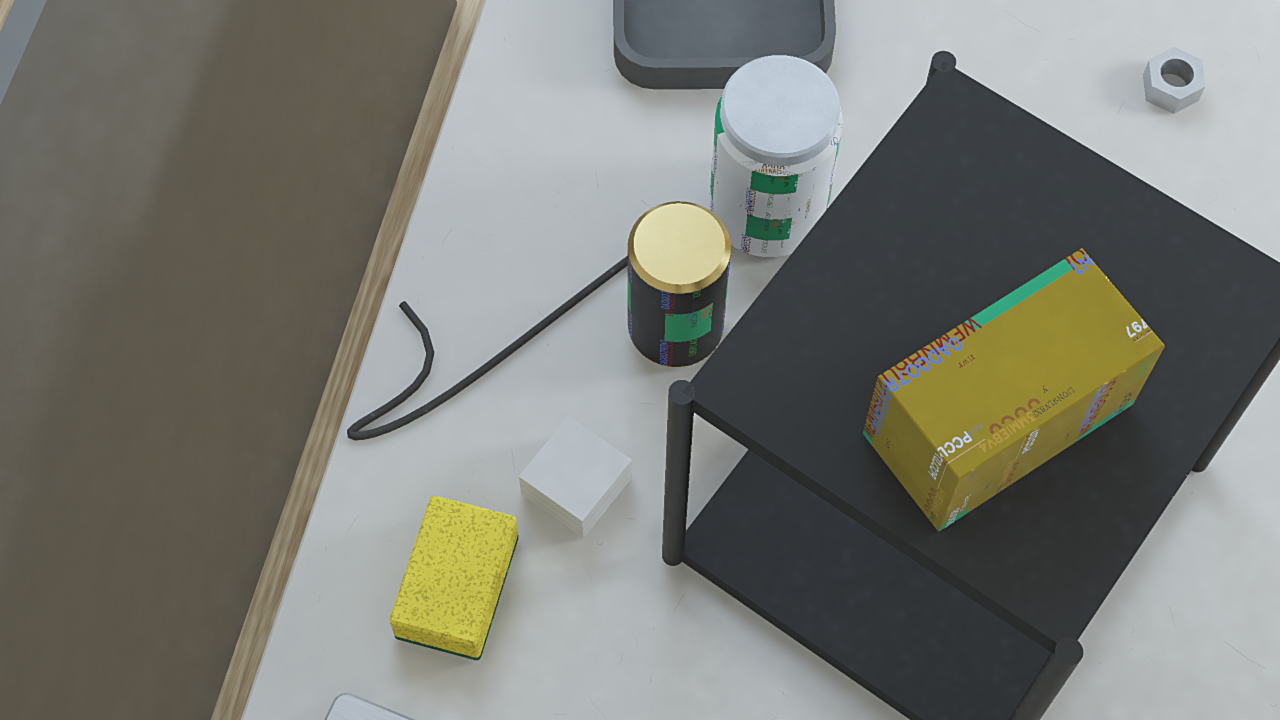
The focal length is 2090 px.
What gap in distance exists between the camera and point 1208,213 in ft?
4.838

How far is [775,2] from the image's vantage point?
5.065 feet

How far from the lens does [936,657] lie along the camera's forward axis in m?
1.322

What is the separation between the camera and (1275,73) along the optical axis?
1523 millimetres

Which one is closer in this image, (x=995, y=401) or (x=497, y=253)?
(x=995, y=401)

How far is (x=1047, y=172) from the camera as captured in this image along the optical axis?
46.55 inches

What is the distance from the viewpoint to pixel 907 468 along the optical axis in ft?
3.546

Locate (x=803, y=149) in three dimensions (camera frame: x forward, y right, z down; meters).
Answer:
(1.333, 0.105, -0.135)

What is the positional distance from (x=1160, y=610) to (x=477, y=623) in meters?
0.442

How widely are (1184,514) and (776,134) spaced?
14.58 inches

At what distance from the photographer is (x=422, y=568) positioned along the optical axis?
1.324 metres

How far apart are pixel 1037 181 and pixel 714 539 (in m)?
0.330

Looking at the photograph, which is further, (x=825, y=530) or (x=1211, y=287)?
(x=825, y=530)

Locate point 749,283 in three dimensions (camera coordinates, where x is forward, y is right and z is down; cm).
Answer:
(145.0, 7.6, -5.3)

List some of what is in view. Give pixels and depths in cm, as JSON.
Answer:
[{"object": "nut", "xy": [1177, 67], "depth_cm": 151.4}]

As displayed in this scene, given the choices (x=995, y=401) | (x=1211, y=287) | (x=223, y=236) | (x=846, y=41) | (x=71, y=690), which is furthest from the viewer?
(x=223, y=236)

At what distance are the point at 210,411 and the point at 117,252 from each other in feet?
1.124

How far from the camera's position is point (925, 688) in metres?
1.313
